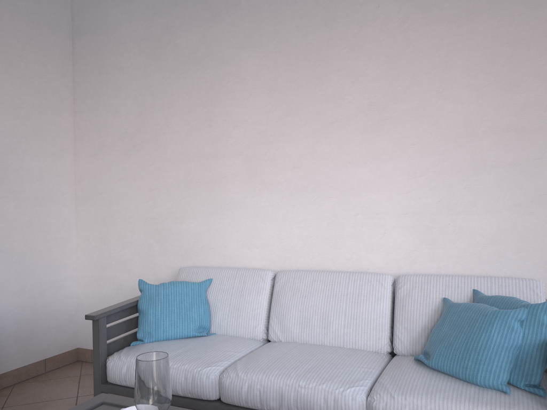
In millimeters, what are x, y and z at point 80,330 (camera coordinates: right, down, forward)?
(-1451, 944, 3569)

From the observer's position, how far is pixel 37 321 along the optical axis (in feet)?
10.7

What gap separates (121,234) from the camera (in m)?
3.40

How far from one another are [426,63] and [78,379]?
2937 millimetres

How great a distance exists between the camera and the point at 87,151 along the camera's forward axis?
3542 mm

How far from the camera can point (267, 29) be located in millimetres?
2901

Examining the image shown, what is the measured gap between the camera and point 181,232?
10.4 feet

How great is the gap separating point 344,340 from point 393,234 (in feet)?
2.08

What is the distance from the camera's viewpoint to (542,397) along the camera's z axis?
5.64 feet

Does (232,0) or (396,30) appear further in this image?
(232,0)

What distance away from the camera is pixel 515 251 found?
7.63ft

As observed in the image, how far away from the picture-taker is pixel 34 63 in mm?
3308

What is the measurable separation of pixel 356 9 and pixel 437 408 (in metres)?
2.07

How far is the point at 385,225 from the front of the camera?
2596 mm

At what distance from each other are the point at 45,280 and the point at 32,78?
1.42 meters

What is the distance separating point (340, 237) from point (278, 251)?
15.8 inches

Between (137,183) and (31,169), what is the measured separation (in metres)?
0.72

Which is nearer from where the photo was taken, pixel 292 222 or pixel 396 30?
pixel 396 30

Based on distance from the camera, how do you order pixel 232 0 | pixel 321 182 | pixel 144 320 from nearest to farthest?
pixel 144 320 → pixel 321 182 → pixel 232 0

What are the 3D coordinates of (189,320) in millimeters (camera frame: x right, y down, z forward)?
(-460, 633, 2591)

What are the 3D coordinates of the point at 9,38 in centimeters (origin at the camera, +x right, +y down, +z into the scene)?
(-175, -110, 314)

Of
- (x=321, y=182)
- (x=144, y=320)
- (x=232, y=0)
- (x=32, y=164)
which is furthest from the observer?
(x=32, y=164)

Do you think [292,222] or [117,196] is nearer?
[292,222]
